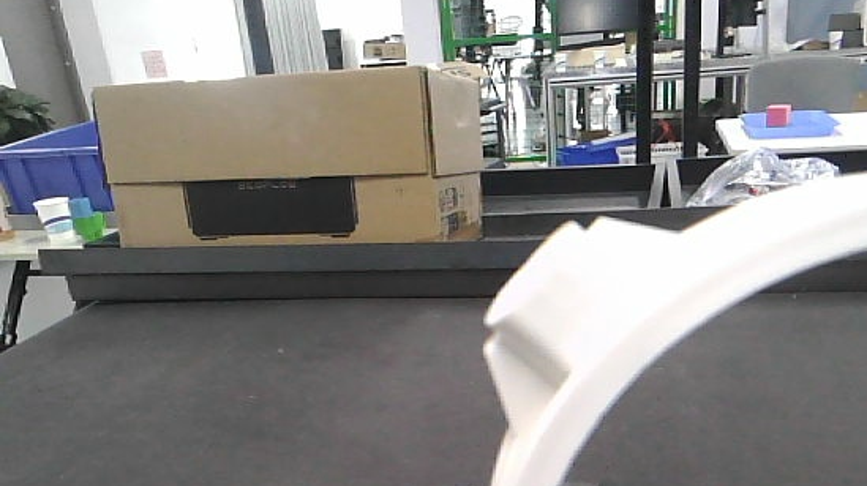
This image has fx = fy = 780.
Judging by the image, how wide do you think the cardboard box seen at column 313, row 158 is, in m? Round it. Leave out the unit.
0.2

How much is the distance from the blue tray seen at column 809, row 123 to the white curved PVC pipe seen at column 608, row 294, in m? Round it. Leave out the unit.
2.3

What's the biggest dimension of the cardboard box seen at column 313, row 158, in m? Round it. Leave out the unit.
0.5

